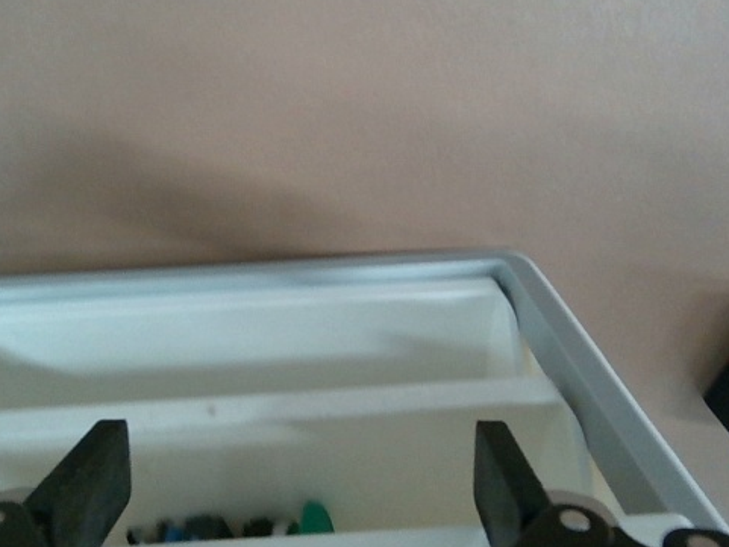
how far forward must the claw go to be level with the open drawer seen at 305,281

101 mm

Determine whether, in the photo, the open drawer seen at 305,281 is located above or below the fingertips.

above

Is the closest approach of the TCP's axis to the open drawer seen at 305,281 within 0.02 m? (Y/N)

N

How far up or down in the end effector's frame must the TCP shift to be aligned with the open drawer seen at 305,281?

up by 32 mm

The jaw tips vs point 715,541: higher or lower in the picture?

higher

